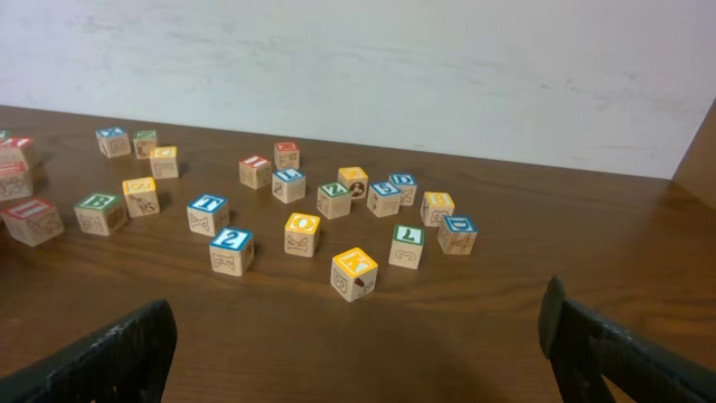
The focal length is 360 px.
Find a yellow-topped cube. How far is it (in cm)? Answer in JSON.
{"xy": [354, 268], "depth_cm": 31.0}
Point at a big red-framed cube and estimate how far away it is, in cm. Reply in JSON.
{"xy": [254, 167], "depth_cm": 44.8}
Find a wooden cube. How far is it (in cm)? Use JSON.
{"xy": [34, 222], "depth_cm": 32.8}
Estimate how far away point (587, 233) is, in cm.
45.2
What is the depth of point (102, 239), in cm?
35.5
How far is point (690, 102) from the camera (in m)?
0.566
